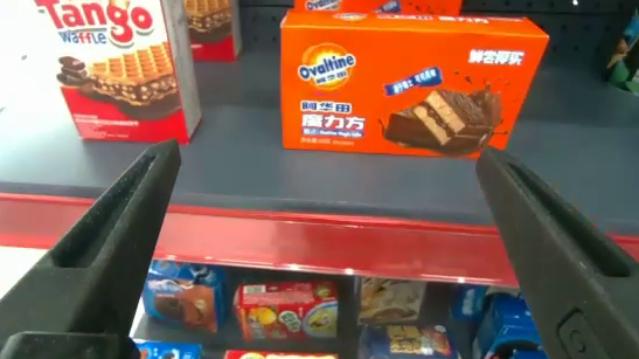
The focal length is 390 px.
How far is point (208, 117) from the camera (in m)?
0.346
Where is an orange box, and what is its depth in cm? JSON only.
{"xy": [405, 84], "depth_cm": 26.3}
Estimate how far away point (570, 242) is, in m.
0.085
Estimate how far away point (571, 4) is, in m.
0.423
